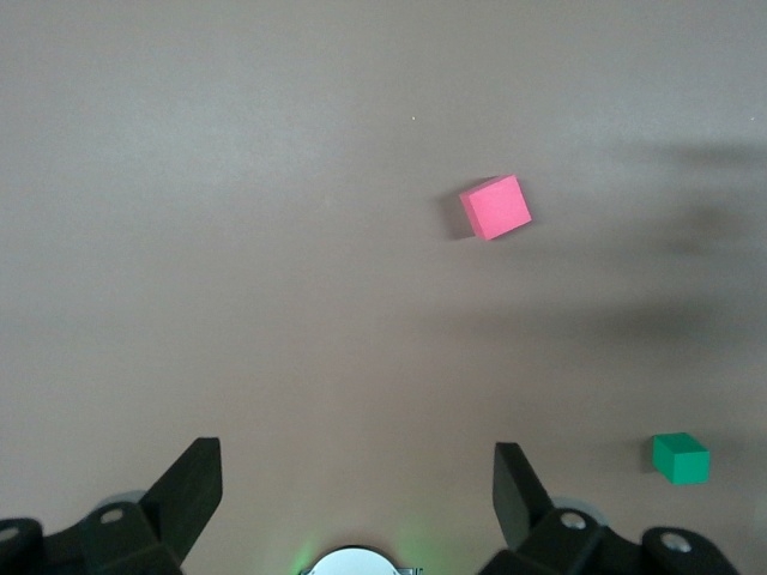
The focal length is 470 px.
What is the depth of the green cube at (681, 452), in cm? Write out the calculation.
Real span ≈ 7.1 cm
Endpoints: (681, 433), (681, 483)
Span in the image = 483 − 433 = 50 px
Distance from the camera = focal length × real span / span in the image = 470 × 7.1 / 50 = 66.7 cm
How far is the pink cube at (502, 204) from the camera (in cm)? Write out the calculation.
Real span ≈ 7.0 cm
Endpoints: (468, 218), (523, 196)
Span in the image = √((523 − 468)² + (218 − 196)²) = 59 px
Distance from the camera = focal length × real span / span in the image = 470 × 7.0 / 59 = 55.8 cm
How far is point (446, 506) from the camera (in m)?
0.705
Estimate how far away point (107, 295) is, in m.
0.624
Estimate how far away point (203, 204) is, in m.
0.600
